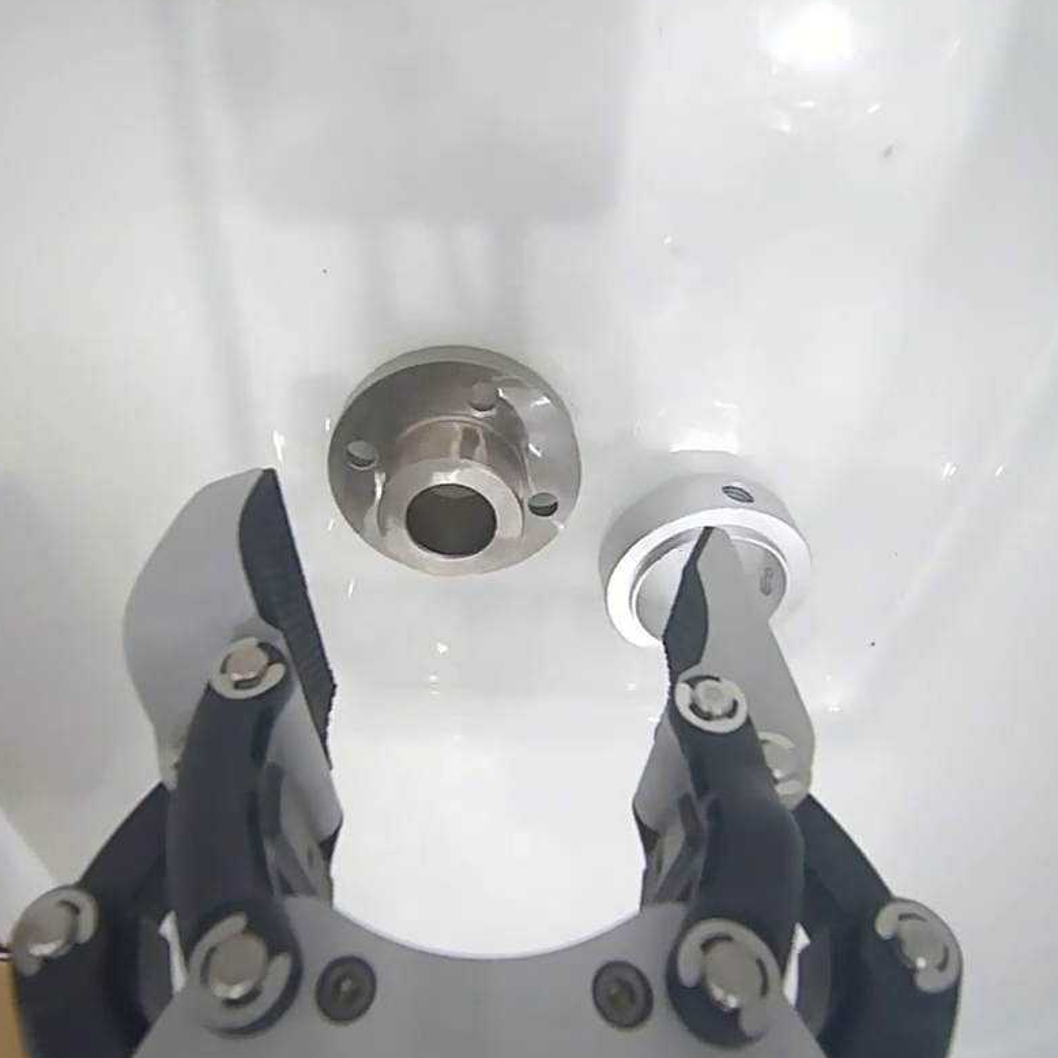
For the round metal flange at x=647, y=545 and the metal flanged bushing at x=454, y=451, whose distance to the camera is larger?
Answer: The round metal flange
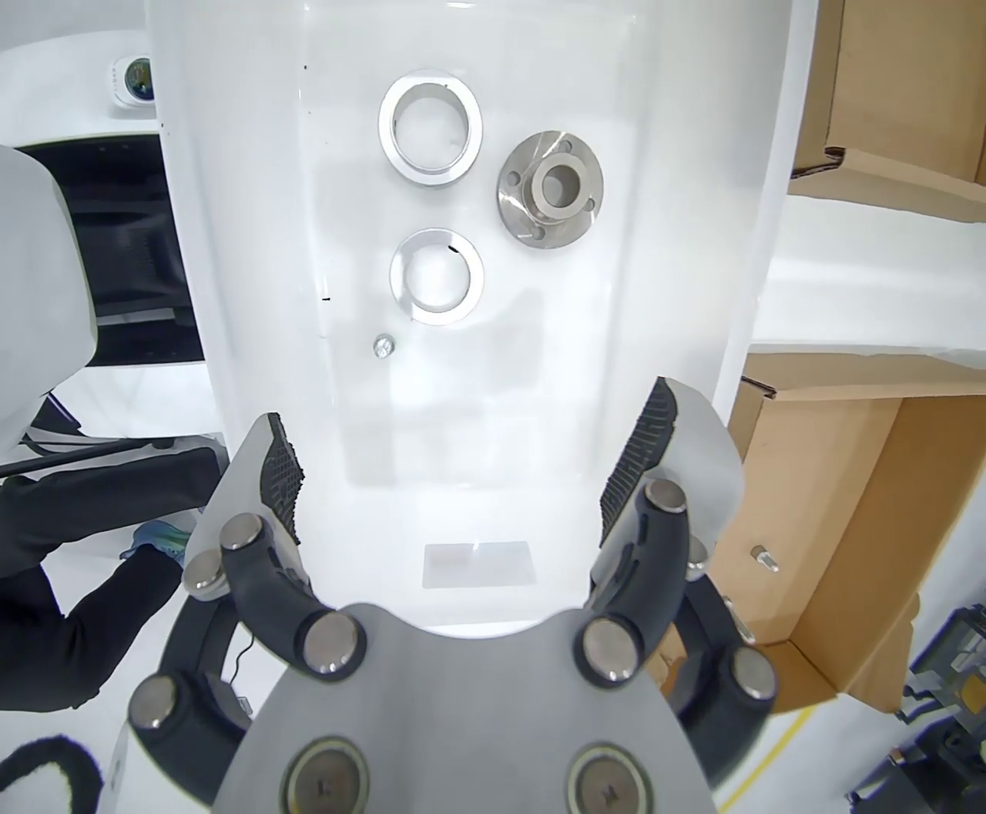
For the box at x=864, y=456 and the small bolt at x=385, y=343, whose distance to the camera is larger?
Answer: The box
